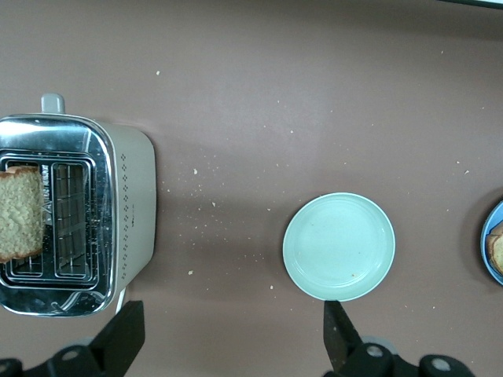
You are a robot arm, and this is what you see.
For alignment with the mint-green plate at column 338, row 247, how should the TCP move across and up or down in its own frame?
right 16.2 cm, then down 7.3 cm
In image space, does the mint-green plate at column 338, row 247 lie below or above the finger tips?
above
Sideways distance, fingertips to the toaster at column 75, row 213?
left 21.5 cm
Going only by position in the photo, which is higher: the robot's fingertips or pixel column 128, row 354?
the robot's fingertips
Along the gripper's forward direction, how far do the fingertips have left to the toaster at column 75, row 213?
21.7 cm
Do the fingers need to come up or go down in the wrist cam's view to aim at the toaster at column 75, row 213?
up
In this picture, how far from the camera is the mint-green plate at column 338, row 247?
55.1 cm
